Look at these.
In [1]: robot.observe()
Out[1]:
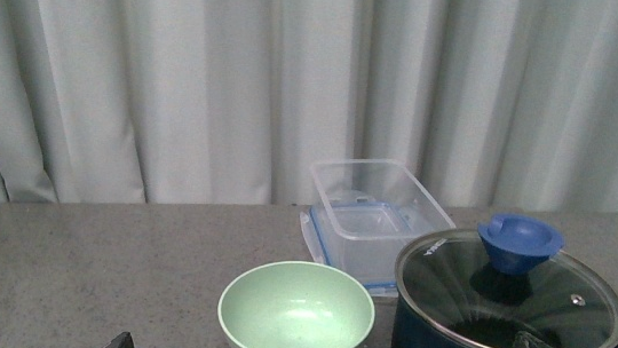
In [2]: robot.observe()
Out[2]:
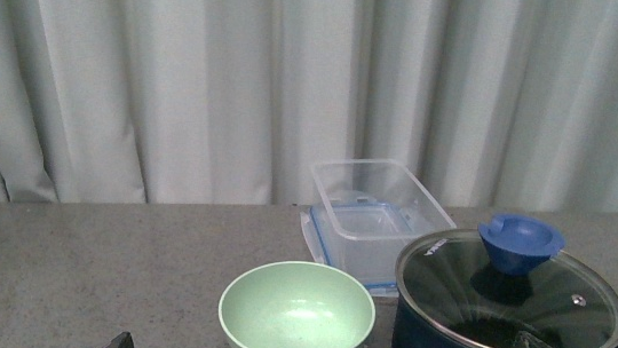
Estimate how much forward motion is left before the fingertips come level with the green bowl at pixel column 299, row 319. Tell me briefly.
28.0 centimetres along the approach axis.
